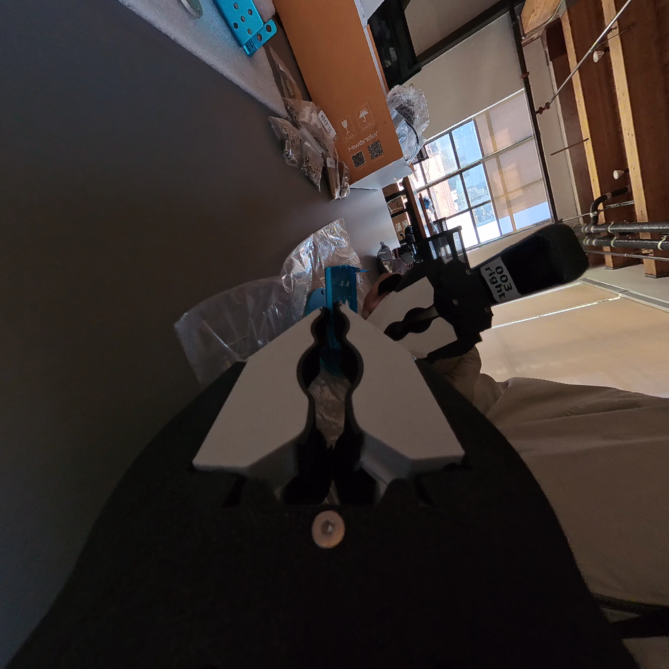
> How far is the grey table @ (108, 181) from where the picture was taken?
10.7cm
> nearer the camera? the blue U-shaped bracket @ (339, 289) or point (5, 294)
point (5, 294)
> From the camera, how far is the orange box @ (337, 90)?
35.4cm
> How far is point (661, 14) from where the picture was taken?
293.2cm
> Is point (94, 207) further away from the camera than point (471, 288)? Answer yes or no.
no
> In this picture, how far from the camera is point (15, 389)?
7.2cm
